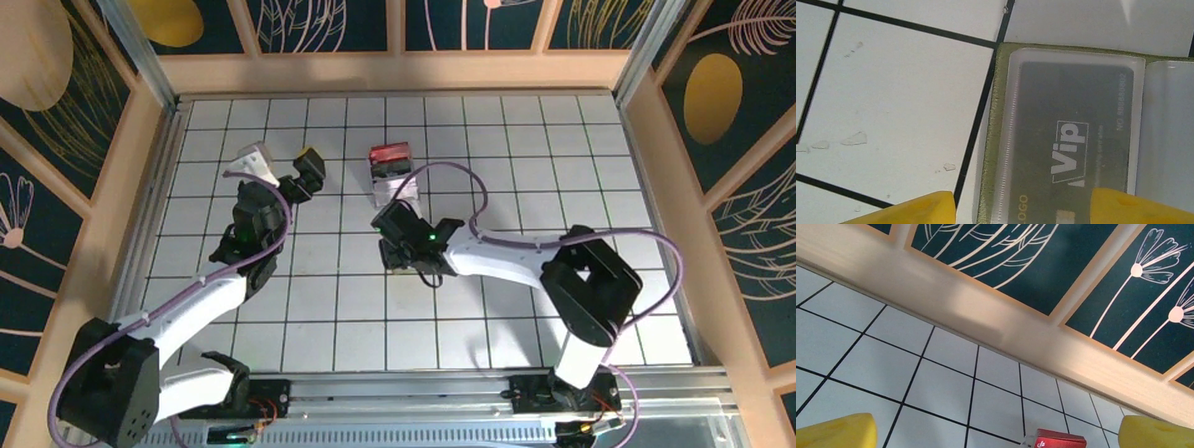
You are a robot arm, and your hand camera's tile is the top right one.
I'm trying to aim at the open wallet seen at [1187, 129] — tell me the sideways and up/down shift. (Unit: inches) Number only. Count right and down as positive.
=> 3.2, -0.1
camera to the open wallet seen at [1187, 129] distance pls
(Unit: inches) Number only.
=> 5.2
